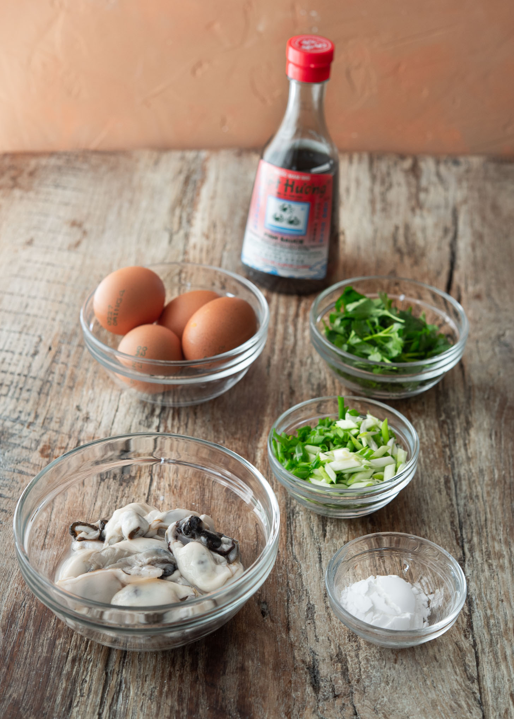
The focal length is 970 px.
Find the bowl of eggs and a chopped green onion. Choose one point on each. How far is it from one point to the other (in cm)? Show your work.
Bowl of eggs: pixel (175, 330), depth ~ 62.8 cm
Chopped green onion: pixel (342, 450), depth ~ 55.5 cm
Gap across the image ~ 12.4 cm
Depth gap = 62.8 - 55.5 = 7.3 cm
Distance = sqrt(gap across the image**2 + depth gap**2) = sqrt(12.4**2 + 7.3**2) = 14.4 cm
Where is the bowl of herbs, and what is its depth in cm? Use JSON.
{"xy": [387, 335], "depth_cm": 64.0}
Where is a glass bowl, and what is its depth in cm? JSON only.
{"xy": [162, 489], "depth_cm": 55.4}
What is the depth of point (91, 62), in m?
0.93
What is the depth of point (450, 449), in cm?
61.2
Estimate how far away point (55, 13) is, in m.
0.90
